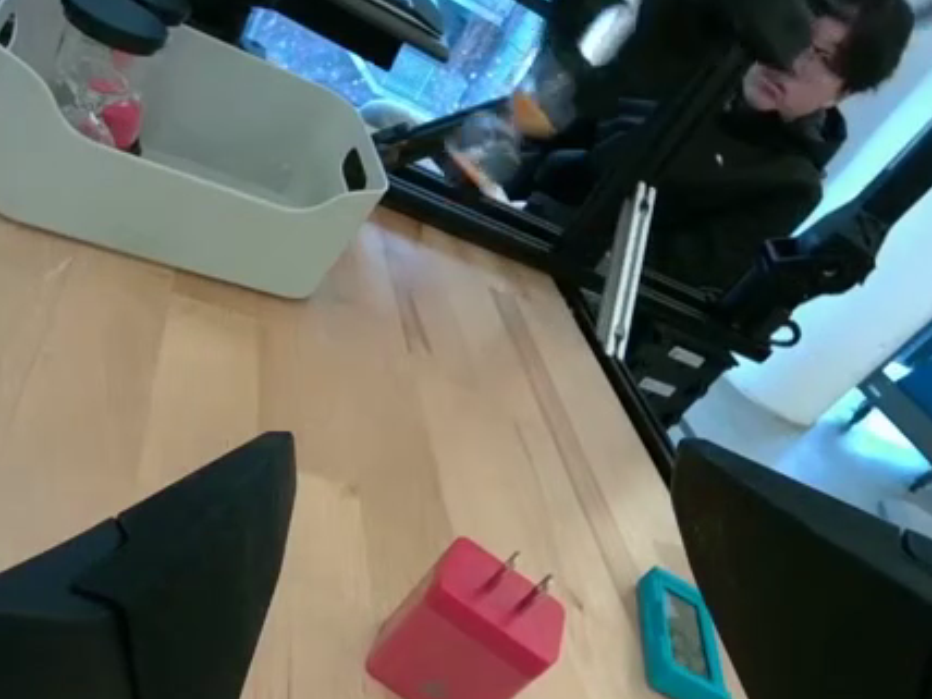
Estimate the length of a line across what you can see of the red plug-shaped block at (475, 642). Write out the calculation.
Physical size ≈ 4.6 cm
Opposite edges: (414, 591), (524, 684)
Size in pixels = √((524 - 414)² + (684 - 591)²) = 144 px
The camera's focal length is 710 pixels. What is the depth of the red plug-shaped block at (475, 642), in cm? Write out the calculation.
Distance from the camera = focal length × physical size / size in pixels = 710 × 4.6 / 144 = 22.7 cm
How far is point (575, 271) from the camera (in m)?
0.649
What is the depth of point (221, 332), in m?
0.352
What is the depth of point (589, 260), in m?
0.644
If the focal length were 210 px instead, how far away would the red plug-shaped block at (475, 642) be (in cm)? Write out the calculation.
Distance from the camera = focal length × physical size / size in pixels = 210 × 4.6 / 144 = 6.7 cm
